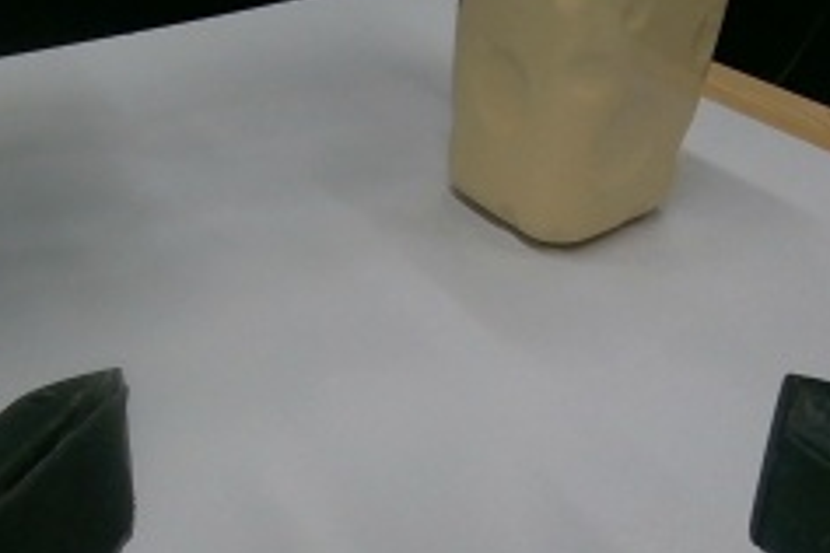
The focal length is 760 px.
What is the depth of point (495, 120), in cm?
30.7
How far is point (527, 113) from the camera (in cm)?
29.1
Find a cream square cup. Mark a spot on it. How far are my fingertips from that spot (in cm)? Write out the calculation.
Where the fingertips would meet: at (425, 435), depth: about 11.2 cm
Cream square cup: at (586, 33), depth: about 25.8 cm
Forward = object depth - fingertip depth = 25.8 - 11.2 = 14.6 cm
Right of the fingertips: about 6.7 cm
Down from the fingertips: about -12.7 cm
Distance = sqrt(forward^2 + right^2 + down^2) = sqrt(14.6^2 + 6.7^2 + (-12.7)^2) = 20.5 cm
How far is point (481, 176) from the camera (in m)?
0.332
